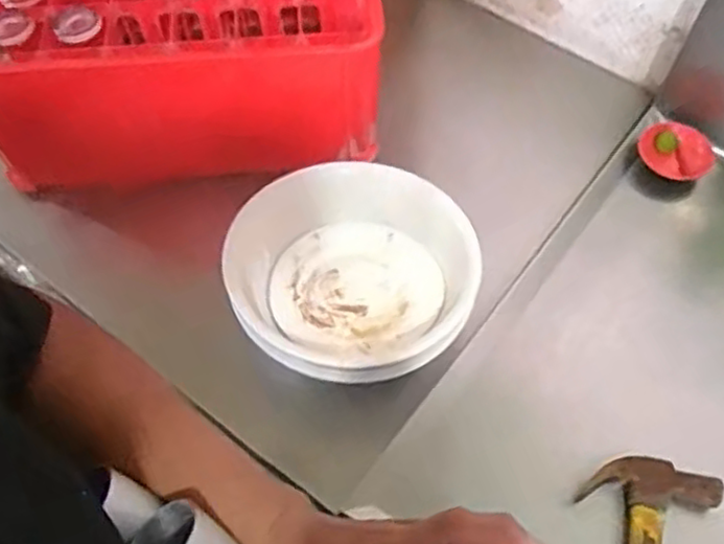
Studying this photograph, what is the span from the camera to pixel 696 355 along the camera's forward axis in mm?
783

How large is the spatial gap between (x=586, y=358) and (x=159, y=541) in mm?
521

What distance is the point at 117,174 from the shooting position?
39.62 inches

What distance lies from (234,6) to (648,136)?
1.830ft

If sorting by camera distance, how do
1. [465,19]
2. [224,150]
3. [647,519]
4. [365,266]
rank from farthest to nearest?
[465,19] → [224,150] → [365,266] → [647,519]

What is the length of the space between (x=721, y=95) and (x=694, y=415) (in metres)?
0.409

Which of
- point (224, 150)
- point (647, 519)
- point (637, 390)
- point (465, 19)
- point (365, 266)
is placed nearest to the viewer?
point (647, 519)

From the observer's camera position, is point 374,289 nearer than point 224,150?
Yes

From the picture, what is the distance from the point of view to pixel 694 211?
88.9cm

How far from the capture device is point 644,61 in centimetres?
97.4

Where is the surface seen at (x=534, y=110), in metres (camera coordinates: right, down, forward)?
(0.238, -0.223, 1.007)

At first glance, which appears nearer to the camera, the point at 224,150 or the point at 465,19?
the point at 224,150

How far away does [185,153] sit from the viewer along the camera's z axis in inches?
39.02

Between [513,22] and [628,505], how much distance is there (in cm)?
71.6

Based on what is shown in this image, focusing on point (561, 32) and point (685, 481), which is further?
point (561, 32)

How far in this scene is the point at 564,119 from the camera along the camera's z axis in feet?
3.210

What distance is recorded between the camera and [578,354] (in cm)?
78.5

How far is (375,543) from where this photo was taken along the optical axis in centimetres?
38.0

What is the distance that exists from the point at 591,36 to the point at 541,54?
7.8 centimetres

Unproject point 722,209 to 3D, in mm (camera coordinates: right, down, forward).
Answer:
(437, -75, 887)

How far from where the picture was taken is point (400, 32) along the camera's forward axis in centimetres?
118.6

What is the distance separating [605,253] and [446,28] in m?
0.486

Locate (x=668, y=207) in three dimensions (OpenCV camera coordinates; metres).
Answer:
(0.374, -0.079, 0.893)
